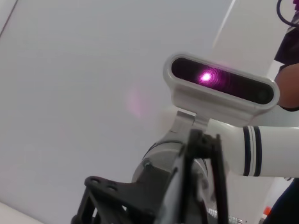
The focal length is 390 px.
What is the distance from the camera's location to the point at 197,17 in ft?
2.420

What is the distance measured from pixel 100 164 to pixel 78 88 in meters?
0.151

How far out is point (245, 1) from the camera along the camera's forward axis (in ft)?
6.465

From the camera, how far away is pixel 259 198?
1741 mm

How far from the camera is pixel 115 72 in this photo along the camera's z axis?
0.738m

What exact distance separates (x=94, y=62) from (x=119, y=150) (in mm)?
173

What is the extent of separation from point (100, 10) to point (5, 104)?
0.258m

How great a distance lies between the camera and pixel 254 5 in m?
1.980

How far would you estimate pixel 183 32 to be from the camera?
0.737 m

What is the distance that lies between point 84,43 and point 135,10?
11.7 cm

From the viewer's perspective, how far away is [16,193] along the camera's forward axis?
73.8cm

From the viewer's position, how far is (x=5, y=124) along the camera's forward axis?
2.434 ft

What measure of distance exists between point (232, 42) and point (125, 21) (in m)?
1.255

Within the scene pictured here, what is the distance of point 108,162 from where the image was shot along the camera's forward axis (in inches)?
28.91

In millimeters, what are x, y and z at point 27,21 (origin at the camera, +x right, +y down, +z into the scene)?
(-236, -175, 745)

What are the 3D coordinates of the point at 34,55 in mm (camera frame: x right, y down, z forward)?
(-222, -109, 743)

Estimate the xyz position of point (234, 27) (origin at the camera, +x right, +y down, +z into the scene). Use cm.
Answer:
(41.6, -41.3, 192.0)

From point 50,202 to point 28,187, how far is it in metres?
0.050
